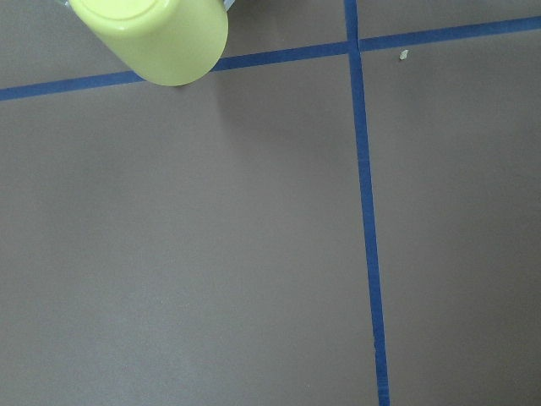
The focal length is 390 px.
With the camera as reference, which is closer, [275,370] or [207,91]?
[207,91]

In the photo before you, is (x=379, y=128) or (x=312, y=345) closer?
(x=379, y=128)

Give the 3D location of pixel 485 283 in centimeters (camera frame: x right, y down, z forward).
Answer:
(18.5, 6.8, 33.9)

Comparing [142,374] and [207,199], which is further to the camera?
[142,374]

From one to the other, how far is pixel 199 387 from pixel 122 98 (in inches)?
10.69

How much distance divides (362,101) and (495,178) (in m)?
0.129

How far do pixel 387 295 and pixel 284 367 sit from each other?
11.5 cm

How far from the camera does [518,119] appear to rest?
1.049 feet

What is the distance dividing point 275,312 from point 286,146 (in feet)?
0.485

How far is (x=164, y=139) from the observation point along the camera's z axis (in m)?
0.340

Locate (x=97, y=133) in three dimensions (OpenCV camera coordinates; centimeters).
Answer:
(-15.1, -6.3, 34.3)

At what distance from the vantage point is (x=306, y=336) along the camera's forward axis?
35.5 centimetres

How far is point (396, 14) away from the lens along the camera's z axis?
1.035 ft

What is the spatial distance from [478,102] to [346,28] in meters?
0.124

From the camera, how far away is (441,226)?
0.335 metres

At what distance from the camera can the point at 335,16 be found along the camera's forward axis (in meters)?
0.319

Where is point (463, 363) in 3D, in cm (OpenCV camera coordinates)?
(17.1, 14.1, 34.9)

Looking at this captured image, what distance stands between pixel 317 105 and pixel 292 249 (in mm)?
125

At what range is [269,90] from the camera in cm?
33.0

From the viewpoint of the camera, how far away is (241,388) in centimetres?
36.6

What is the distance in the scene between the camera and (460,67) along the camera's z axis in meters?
0.318
